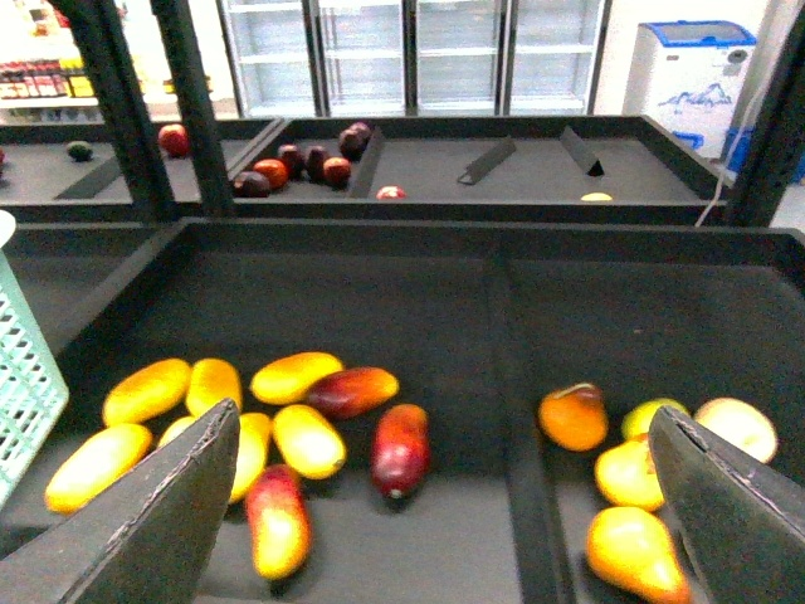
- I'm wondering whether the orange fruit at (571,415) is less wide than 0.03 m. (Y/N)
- N
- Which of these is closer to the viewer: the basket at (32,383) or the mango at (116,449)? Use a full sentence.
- Of the mango at (116,449) and the basket at (32,383), the one nearer the lens is the basket.
